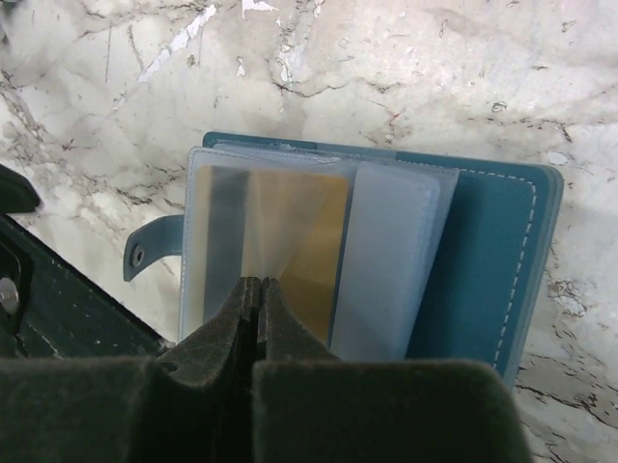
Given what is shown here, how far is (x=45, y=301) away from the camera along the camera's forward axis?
0.949ft

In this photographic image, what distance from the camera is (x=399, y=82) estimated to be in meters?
0.15

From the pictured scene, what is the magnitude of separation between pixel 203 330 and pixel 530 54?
0.407ft

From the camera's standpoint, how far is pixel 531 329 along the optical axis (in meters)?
0.14

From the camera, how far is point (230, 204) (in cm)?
14.3

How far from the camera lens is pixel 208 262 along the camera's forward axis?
0.487ft

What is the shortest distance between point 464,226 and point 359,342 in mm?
46

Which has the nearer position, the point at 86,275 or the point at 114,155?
the point at 114,155

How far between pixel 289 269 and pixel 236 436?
0.09 meters

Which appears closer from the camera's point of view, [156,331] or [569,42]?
[569,42]

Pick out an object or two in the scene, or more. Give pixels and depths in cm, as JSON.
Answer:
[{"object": "teal card holder", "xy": [483, 251], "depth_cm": 10.4}, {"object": "gold card", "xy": [319, 242], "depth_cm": 13.9}, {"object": "silvery-grey card", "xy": [220, 242], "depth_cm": 14.6}]

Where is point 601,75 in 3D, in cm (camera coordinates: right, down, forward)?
(8.2, -4.4, 12.4)

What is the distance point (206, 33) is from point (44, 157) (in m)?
0.16

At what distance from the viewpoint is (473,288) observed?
107 mm

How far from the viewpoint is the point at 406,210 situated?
0.347ft

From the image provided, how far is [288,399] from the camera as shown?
1.24 inches

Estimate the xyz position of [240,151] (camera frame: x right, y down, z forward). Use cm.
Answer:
(-2.4, -2.7, 14.3)

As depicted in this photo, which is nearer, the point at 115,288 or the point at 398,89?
the point at 398,89
